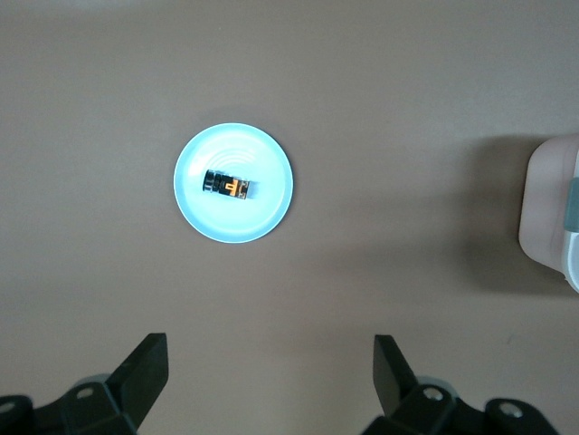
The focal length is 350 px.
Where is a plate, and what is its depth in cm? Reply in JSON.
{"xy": [242, 151], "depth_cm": 54.8}
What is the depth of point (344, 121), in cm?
54.8
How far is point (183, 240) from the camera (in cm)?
57.7
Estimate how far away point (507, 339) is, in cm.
59.2
